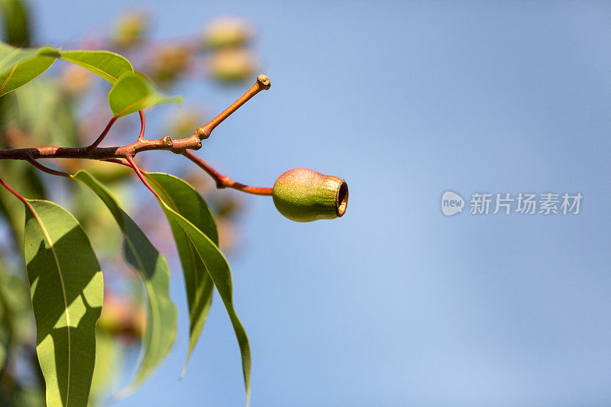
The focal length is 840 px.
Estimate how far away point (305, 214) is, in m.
0.32
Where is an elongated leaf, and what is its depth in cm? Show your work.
Position in the image: (150, 280)
Opposite edges: (89, 173), (164, 356)
Size in pixels = sqrt((164 - 89)**2 + (356 - 173)**2) = 198 px
True size ~ 8.0 cm
Distance = focal length * true size / size in pixels = 840 * 8.0 / 198 = 33.9 cm
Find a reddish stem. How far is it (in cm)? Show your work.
Position in the image: (225, 179)
Opposite edges: (182, 154), (269, 195)
Size in pixels = sqrt((269 - 182)**2 + (195 - 154)**2) = 96 px
True size ~ 3.7 cm
Distance = focal length * true size / size in pixels = 840 * 3.7 / 96 = 32.4 cm
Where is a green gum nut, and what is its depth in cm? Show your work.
Position in the image: (310, 195)
Opposite edges: (272, 192), (347, 199)
Size in pixels = sqrt((347 - 272)**2 + (199 - 192)**2) = 75 px
True size ~ 2.9 cm
Distance = focal length * true size / size in pixels = 840 * 2.9 / 75 = 32.5 cm
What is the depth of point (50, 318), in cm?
32.6
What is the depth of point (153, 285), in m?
0.34
